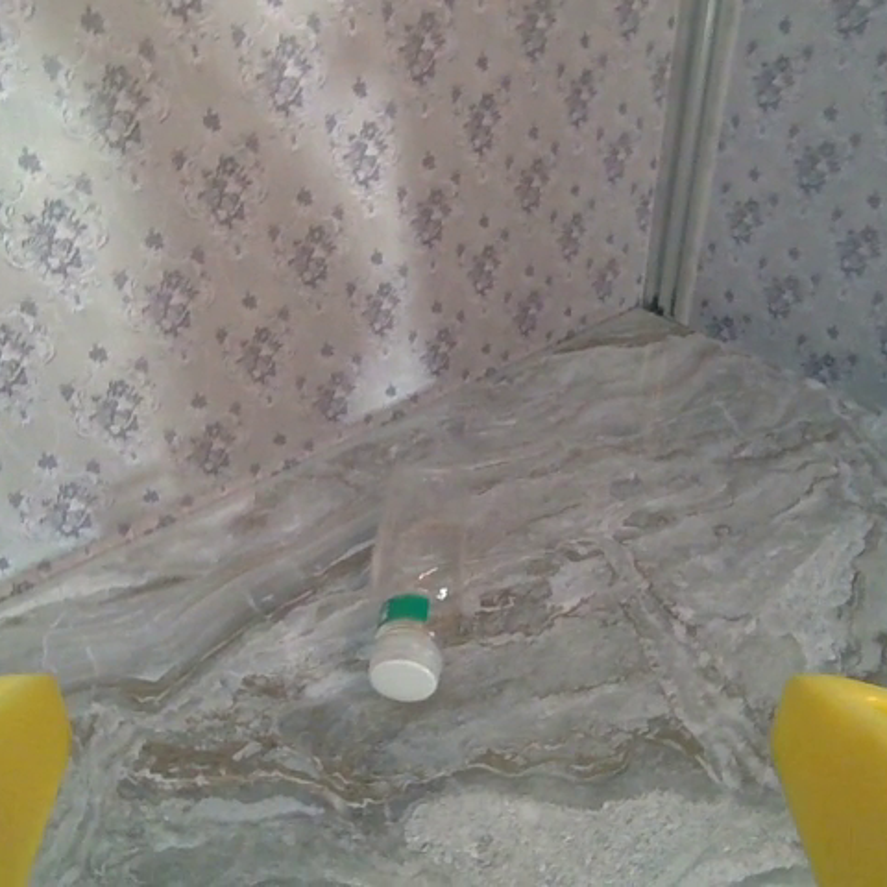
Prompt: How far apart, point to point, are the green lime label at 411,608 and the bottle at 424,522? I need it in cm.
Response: 13.3 cm

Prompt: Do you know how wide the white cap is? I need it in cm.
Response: 3.9 cm

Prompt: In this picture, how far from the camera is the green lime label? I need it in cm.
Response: 42.1 cm

